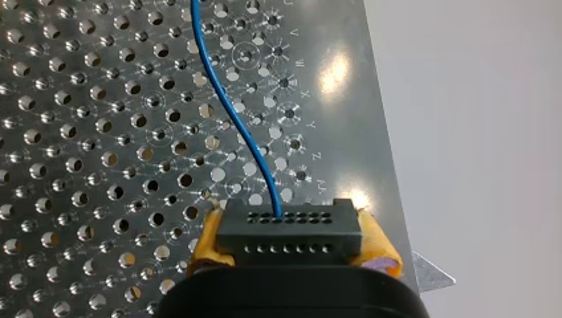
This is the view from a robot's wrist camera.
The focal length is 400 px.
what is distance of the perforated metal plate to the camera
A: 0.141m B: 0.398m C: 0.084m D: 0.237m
D: 0.237m
